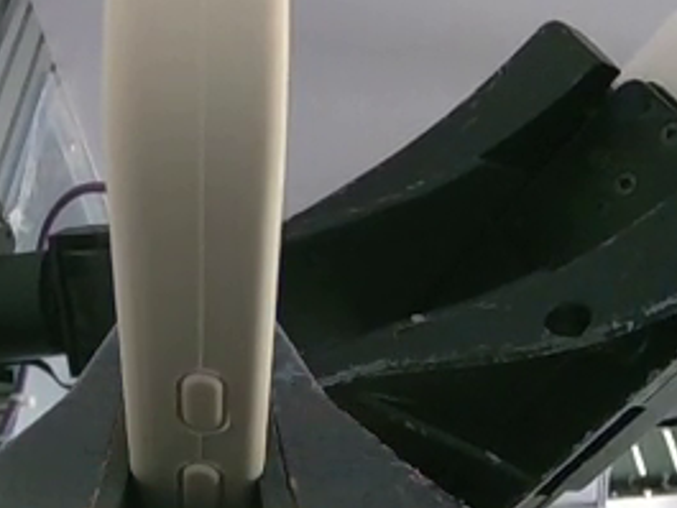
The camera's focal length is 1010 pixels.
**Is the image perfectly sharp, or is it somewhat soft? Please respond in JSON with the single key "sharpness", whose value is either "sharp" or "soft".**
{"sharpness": "soft"}

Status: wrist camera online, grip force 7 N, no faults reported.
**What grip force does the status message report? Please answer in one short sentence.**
The reported grip force is 7 N.

**Depth to the spot near (200, 47), please.**
around 6.5 cm

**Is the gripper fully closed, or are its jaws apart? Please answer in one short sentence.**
The jaws are apart, with a pale object between them.

**I want the depth gap: how far behind pixel (54, 412) is pixel (54, 164)?**
around 67.5 cm

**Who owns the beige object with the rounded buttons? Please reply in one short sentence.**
The owner of the beige object cannot be determined from the photo.

**What is the depth value of pixel (320, 167)?**
around 89.6 cm

